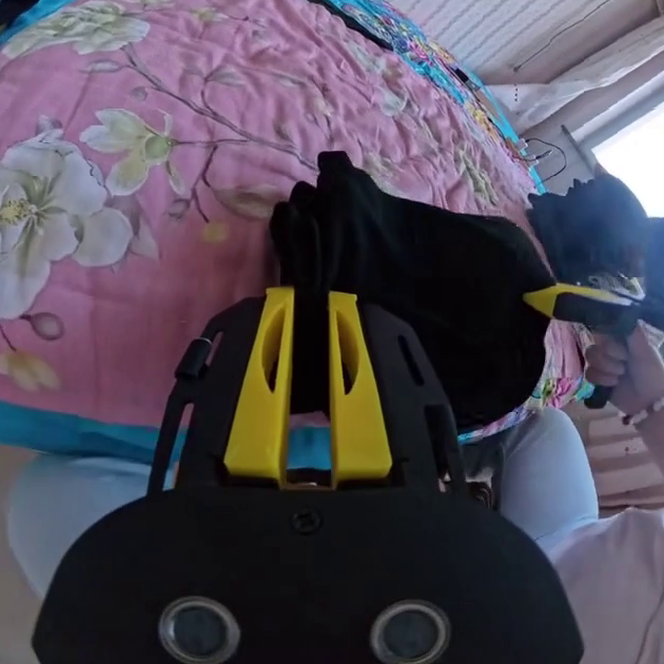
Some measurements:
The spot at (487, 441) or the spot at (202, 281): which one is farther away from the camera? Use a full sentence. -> For the spot at (487, 441) versus the spot at (202, 281), the deeper object is the spot at (487, 441).
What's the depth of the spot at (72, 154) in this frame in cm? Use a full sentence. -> Looking through the camera, the spot at (72, 154) is about 13.8 cm away.
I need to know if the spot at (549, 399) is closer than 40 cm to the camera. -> nope
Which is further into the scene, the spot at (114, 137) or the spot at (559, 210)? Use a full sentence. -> Of the pair the spot at (114, 137) and the spot at (559, 210), the one farther out is the spot at (559, 210).
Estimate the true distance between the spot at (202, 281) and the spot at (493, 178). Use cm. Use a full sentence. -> The straight-line distance between the spot at (202, 281) and the spot at (493, 178) is 86.4 cm.
